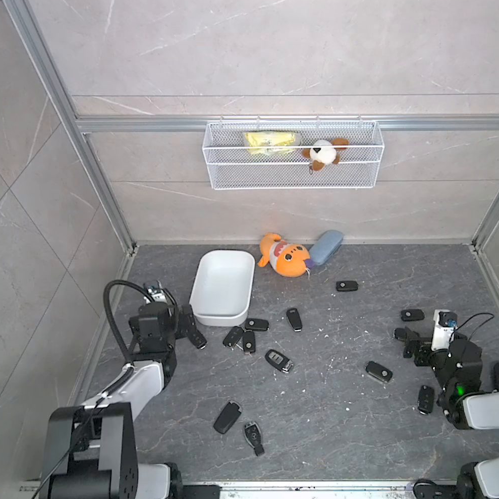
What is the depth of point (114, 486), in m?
0.427
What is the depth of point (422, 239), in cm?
128.0
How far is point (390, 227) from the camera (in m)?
1.239
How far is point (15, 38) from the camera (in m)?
0.772
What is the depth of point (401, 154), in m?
1.024
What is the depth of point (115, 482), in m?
0.428
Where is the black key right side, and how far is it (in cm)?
(411, 315), 104.5 cm
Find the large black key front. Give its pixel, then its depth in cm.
(228, 416), 86.7 cm
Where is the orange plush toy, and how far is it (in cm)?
(286, 259), 107.4 cm
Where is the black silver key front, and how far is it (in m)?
(253, 433), 0.835 m
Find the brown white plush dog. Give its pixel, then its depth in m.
(323, 152), 0.873 m
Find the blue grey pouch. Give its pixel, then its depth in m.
(328, 243), 1.195 m
